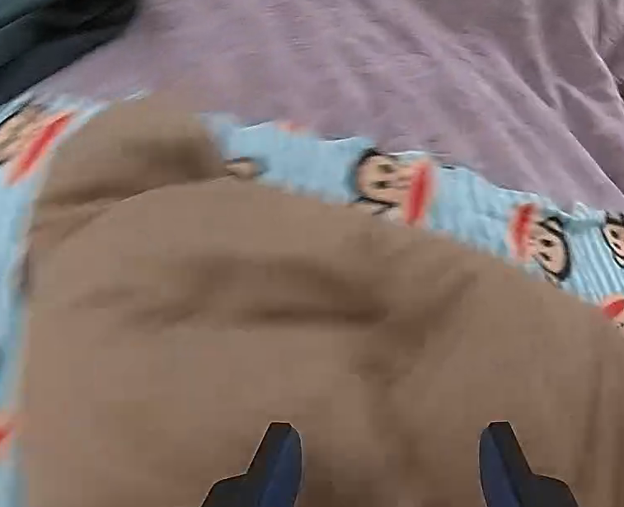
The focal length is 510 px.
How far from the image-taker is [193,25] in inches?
17.33

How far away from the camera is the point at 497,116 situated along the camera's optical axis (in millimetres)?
521

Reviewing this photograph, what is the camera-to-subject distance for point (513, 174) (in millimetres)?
465

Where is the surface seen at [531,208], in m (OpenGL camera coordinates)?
(0.196, 0.044, -0.430)

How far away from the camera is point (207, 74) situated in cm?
40.5

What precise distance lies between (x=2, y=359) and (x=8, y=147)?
154mm

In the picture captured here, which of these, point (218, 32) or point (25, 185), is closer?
point (25, 185)

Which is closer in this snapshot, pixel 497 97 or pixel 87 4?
pixel 87 4

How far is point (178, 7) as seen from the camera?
1.474 feet

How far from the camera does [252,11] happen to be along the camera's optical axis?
48.7 cm

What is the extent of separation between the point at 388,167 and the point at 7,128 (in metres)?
0.293

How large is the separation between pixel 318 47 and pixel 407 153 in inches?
6.32

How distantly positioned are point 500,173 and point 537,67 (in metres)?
0.239

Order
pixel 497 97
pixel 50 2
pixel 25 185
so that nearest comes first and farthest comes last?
1. pixel 25 185
2. pixel 50 2
3. pixel 497 97

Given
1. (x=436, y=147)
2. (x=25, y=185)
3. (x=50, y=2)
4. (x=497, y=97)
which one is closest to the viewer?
(x=25, y=185)

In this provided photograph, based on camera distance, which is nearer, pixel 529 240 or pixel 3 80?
pixel 3 80

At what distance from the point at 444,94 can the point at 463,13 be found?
0.639 ft

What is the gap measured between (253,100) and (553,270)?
11.36 inches

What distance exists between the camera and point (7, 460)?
0.197 metres

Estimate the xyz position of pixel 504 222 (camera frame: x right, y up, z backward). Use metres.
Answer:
(0.161, 0.028, -0.409)

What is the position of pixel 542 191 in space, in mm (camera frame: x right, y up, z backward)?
(226, 65, -467)

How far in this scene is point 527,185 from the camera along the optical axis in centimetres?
46.1

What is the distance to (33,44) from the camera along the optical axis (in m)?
0.349
